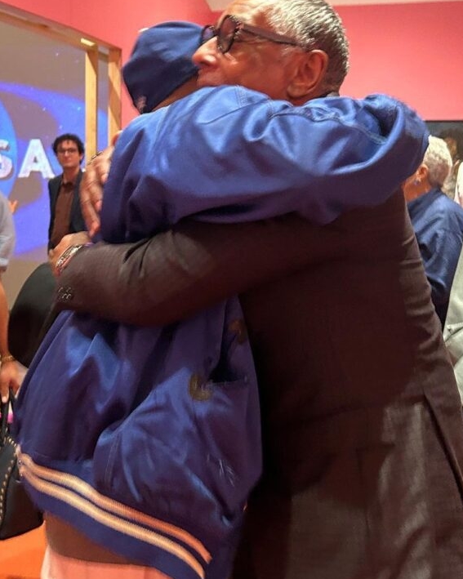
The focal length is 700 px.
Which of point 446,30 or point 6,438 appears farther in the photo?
point 446,30

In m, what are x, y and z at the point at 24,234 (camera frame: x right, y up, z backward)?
(-1.90, 0.50, -6.34)

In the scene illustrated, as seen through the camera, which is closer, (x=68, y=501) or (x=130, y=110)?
(x=68, y=501)

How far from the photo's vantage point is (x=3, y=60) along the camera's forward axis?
610 centimetres

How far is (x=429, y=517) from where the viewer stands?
953 mm

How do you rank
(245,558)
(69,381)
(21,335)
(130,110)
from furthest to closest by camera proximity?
(130,110)
(21,335)
(245,558)
(69,381)

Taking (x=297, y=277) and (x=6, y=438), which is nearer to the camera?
(x=297, y=277)

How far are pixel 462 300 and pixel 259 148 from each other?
1.18 meters

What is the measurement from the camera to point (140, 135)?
864 millimetres

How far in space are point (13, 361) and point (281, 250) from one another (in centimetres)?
152

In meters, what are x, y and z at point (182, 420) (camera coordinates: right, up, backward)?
(-0.06, -0.15, -0.82)

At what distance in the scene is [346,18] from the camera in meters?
6.65

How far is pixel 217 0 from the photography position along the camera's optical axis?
7065 millimetres

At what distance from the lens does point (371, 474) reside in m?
0.92

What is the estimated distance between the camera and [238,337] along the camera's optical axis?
0.88 meters

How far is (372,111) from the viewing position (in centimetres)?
85

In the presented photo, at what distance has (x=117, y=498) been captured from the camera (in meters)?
0.84

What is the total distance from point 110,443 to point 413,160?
0.50 meters

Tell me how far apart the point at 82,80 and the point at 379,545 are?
5887 mm

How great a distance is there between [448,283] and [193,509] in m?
1.79

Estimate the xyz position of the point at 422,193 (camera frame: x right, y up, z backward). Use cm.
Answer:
(70, 35, -259)

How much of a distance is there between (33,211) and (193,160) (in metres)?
5.89

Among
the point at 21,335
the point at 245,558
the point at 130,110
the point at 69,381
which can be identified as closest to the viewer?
the point at 69,381
